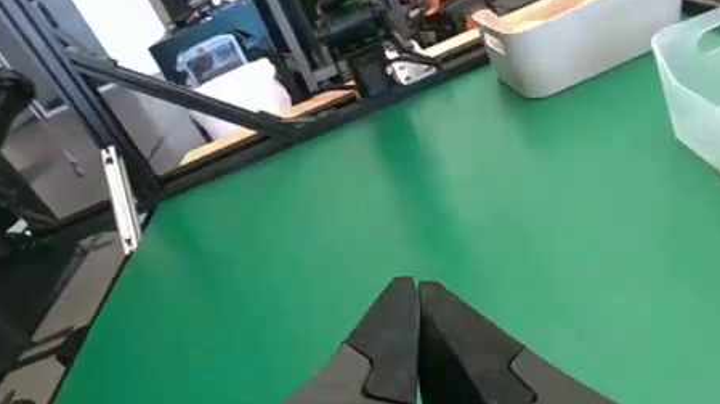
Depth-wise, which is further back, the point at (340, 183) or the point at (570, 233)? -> point at (340, 183)
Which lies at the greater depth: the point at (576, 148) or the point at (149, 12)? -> point at (149, 12)
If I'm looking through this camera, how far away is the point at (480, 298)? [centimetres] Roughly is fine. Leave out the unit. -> 36
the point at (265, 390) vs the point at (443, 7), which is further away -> point at (443, 7)
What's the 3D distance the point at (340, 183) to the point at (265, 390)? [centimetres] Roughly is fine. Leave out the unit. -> 27
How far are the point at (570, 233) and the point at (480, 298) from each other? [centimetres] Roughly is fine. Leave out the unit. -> 9
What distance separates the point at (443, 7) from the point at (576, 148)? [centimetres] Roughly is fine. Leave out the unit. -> 178
